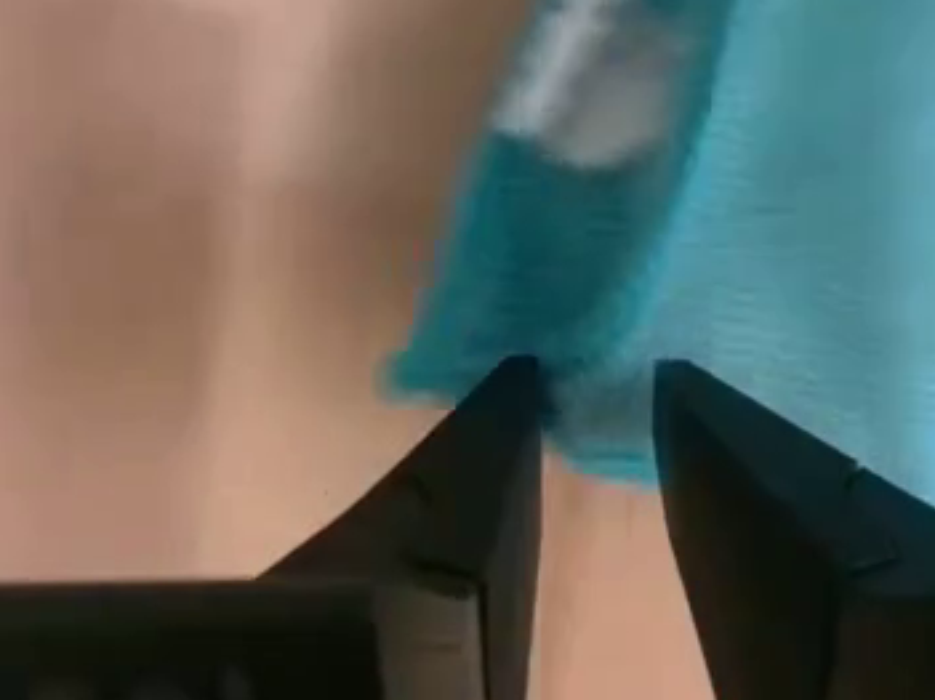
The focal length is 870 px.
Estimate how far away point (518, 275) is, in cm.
11.6
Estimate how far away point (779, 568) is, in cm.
7.1
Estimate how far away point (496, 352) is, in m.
0.118
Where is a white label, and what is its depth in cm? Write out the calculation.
Location: (595, 59)
Edges: (529, 37), (673, 106)
Size in pixels = √((673 - 529)² + (106 - 37)²) = 160 px
Actual size ≈ 2.1 cm
Depth = focal length · actual size / size in pixels = 870 · 2.1 / 160 = 11.4 cm
